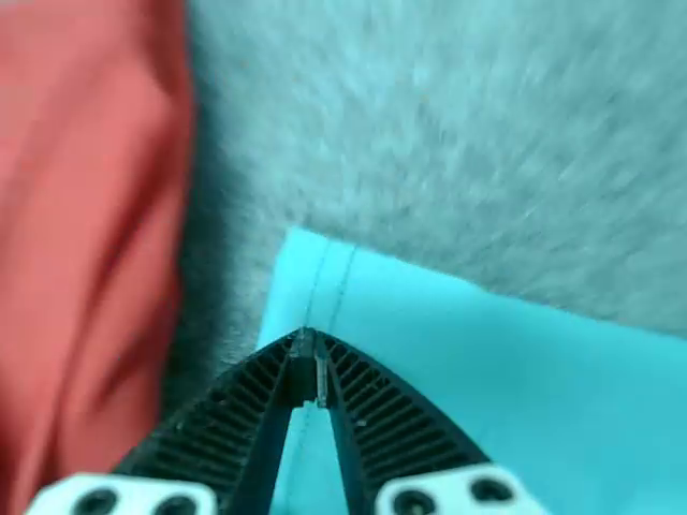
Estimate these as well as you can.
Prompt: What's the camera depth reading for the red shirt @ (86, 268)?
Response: 12 cm.

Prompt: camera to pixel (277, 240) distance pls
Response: 15 cm from the camera.

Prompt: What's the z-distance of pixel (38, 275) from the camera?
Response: 12 cm.

